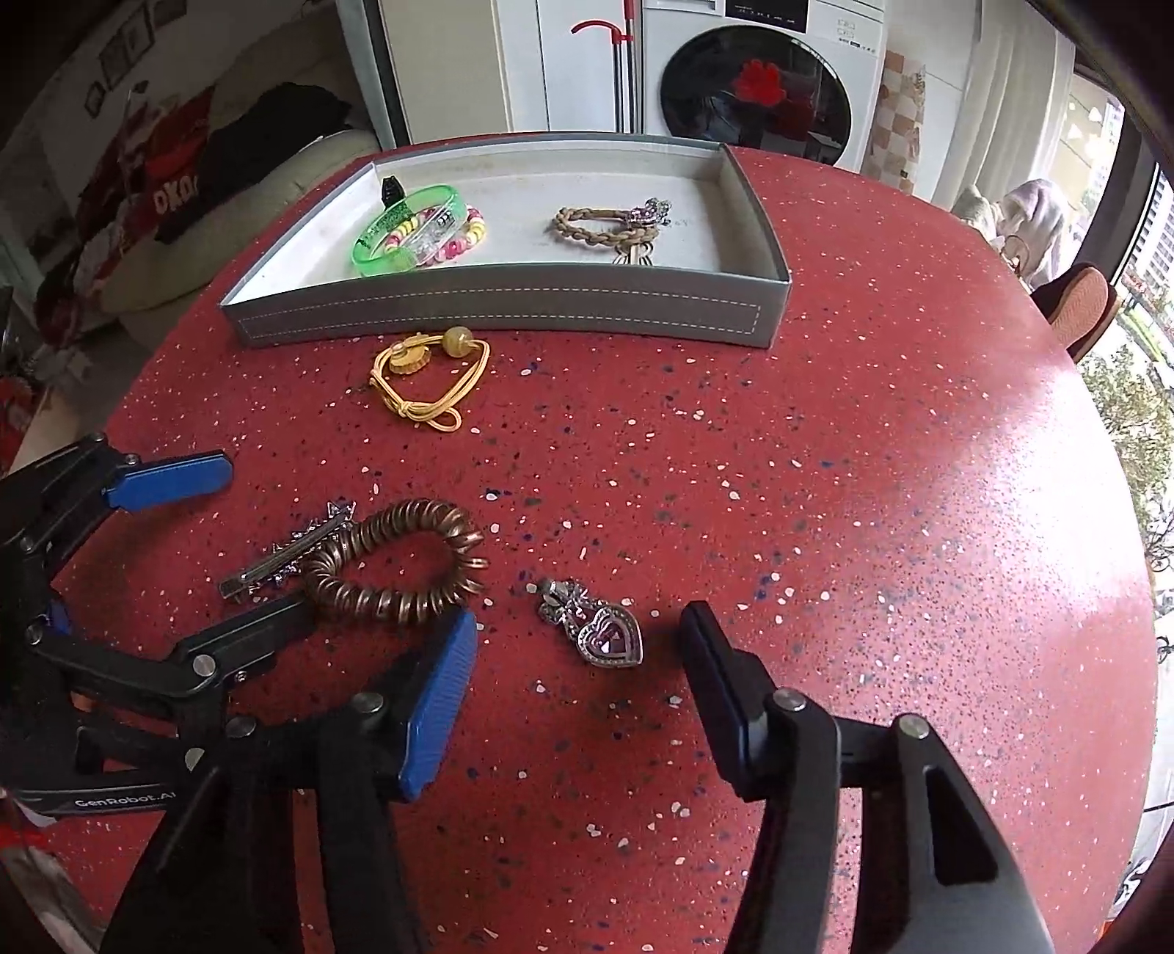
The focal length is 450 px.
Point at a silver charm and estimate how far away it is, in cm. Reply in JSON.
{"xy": [605, 634], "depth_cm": 12.2}
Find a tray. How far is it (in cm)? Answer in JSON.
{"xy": [719, 279], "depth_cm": 15.0}
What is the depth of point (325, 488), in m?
0.157
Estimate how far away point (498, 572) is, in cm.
13.8
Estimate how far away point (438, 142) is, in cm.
37.7
